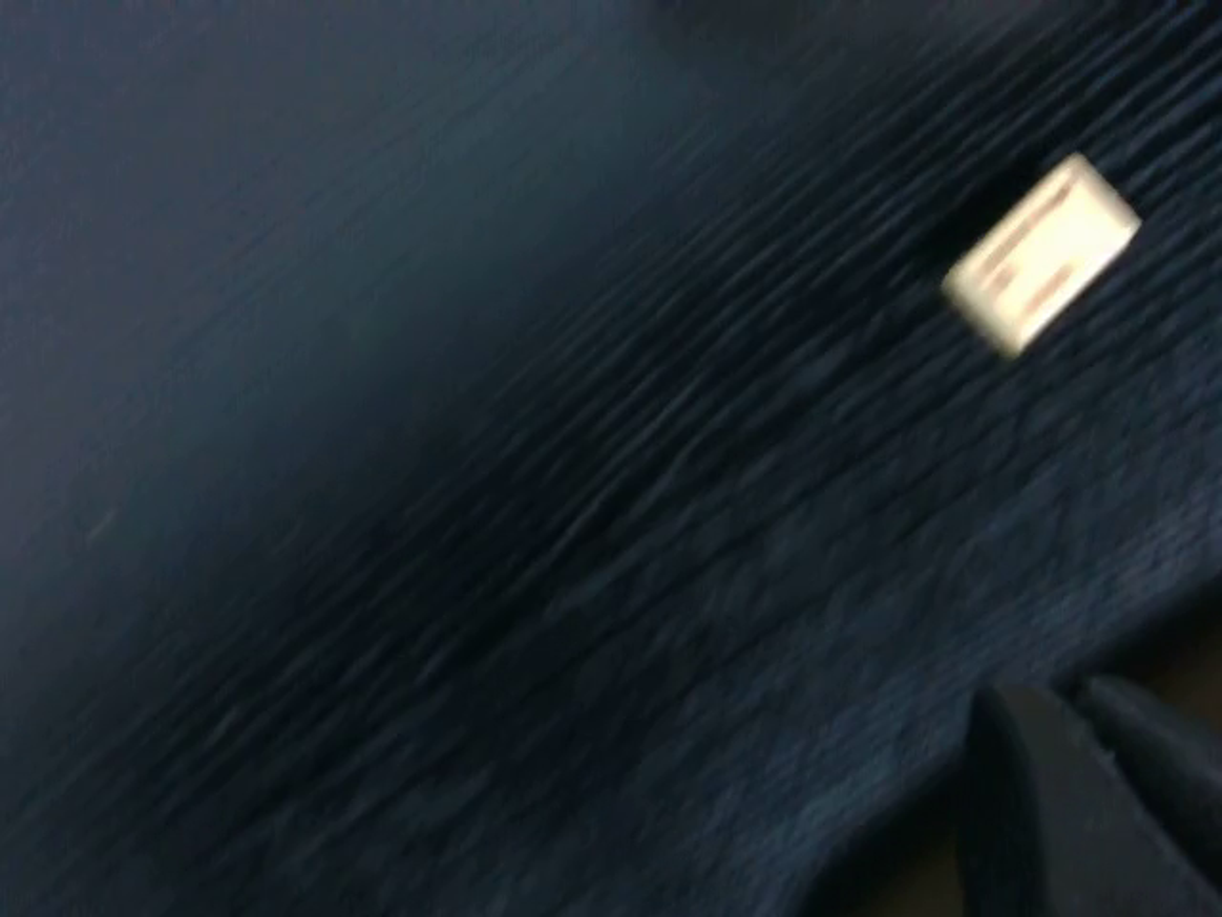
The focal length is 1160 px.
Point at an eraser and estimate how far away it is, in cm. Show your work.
Position in the image: (1041, 255)
Endpoints: (972, 325), (1111, 186)
Apparent span = √((1111 − 972)² + (325 − 186)²) = 197 px
True span ≈ 3.9 cm
Distance from the camera = focal length × true span ÷ apparent span = 1160 × 3.9 ÷ 197 = 23.0 cm
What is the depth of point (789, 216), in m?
0.240
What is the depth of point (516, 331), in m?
0.242
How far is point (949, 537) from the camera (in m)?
0.241
